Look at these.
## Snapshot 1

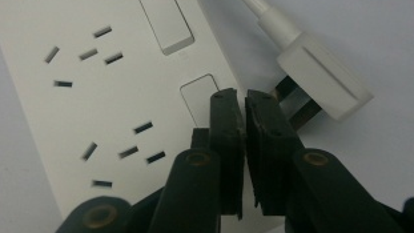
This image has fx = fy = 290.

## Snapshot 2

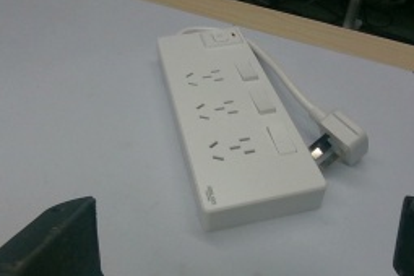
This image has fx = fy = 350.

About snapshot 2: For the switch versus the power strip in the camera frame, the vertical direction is up.
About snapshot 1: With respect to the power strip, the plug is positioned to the right in the frame.
